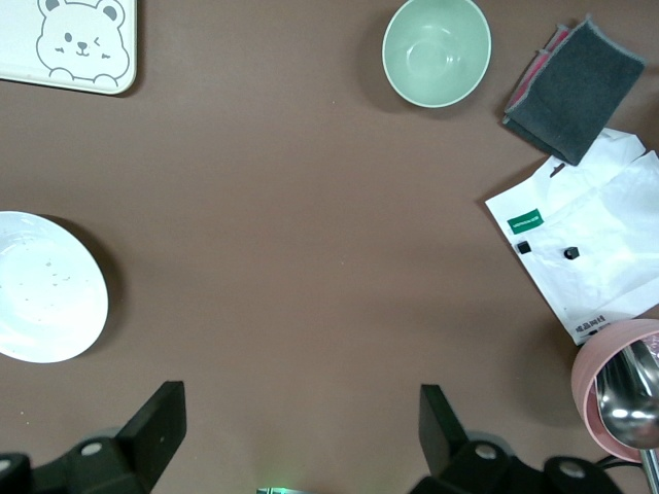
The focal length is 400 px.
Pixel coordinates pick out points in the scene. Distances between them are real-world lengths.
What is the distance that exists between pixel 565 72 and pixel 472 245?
236 millimetres

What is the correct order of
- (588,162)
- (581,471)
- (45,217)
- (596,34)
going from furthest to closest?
(45,217)
(588,162)
(596,34)
(581,471)

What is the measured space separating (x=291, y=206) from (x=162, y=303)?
0.241m

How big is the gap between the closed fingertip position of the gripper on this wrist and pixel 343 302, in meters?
0.411

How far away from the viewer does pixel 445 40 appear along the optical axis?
47.2 centimetres

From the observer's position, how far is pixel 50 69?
1.642 feet

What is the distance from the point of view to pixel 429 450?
132mm

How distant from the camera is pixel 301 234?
21.62 inches

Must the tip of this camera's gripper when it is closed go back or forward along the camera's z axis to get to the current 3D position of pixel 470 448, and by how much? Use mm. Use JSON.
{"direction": "back", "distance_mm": 56}

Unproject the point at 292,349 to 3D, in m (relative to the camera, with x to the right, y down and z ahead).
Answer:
(-0.059, 0.150, 0.595)

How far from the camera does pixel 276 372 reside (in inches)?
23.83

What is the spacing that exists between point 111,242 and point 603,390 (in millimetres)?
713

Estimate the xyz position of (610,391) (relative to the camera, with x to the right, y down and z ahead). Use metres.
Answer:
(0.379, 0.195, 0.538)

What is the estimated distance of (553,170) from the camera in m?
0.513

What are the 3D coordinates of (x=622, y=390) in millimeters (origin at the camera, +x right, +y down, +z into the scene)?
(395, 193, 537)

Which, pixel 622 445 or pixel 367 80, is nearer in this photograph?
pixel 367 80

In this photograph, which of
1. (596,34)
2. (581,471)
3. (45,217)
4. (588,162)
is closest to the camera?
(581,471)

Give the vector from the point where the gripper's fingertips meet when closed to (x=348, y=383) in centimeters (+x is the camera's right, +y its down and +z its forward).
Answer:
(3.6, 14.6, 44.3)

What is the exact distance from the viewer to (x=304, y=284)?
56.8 cm

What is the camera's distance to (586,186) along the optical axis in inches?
20.35

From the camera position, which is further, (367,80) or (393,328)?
(393,328)

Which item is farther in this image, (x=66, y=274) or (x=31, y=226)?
(x=66, y=274)

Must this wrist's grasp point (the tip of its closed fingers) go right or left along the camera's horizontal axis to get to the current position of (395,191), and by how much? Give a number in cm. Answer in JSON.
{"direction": "right", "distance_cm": 9.6}

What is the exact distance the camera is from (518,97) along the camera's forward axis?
1.589 feet

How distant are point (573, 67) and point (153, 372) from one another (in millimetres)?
707

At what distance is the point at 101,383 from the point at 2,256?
233 millimetres

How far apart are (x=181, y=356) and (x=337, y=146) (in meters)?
0.387
